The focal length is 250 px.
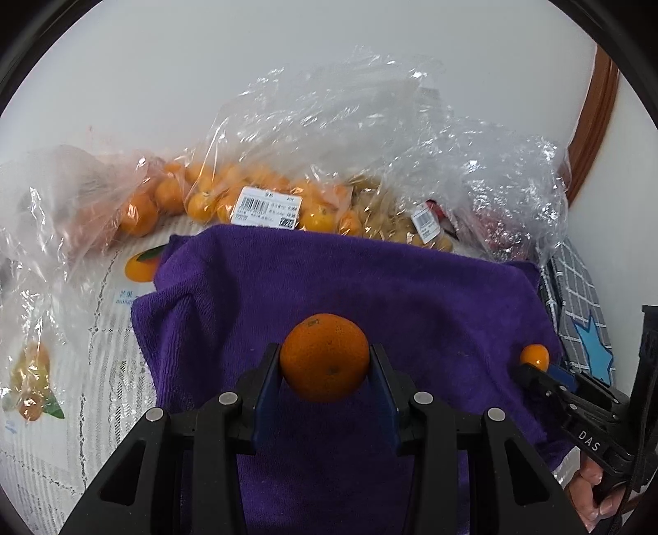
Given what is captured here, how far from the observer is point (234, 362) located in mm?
141

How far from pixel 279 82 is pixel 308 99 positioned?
3.5cm

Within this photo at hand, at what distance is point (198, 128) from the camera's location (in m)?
0.213

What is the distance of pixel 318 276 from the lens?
0.188 metres

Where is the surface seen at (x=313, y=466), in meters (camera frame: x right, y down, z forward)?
(-0.006, 0.099, 0.111)

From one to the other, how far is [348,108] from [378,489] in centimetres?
32.0

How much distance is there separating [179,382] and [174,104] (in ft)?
0.917

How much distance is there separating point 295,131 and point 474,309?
249mm

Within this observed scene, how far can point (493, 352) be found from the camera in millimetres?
186

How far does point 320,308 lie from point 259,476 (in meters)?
0.120

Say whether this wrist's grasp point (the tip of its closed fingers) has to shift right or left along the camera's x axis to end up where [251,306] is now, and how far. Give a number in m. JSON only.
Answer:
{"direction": "left", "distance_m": 0.050}

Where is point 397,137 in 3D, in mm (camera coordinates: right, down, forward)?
(80, -163, 239)

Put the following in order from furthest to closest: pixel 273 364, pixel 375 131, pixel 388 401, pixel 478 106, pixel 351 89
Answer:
1. pixel 478 106
2. pixel 375 131
3. pixel 351 89
4. pixel 273 364
5. pixel 388 401

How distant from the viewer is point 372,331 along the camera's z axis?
0.585 feet

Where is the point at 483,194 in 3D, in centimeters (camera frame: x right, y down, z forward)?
(19.7, -11.2, 25.6)

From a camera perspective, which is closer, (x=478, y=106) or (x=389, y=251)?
(x=389, y=251)

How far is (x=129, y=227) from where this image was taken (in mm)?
168

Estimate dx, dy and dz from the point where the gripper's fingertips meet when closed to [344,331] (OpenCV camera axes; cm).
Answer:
(0.9, -1.5, -2.4)

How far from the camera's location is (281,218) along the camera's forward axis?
20.7 cm

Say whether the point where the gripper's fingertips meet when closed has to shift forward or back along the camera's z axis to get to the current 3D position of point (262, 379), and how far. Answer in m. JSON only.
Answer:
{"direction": "back", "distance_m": 0.044}

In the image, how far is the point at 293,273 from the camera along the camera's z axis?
0.182 metres

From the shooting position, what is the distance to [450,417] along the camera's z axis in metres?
0.064

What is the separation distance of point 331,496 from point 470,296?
0.214 metres

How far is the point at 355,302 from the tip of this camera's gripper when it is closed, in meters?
0.068

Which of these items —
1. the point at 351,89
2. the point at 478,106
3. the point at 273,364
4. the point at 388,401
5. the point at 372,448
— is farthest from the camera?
the point at 478,106

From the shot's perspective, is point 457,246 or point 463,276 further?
point 457,246

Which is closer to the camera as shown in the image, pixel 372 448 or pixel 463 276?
pixel 372 448
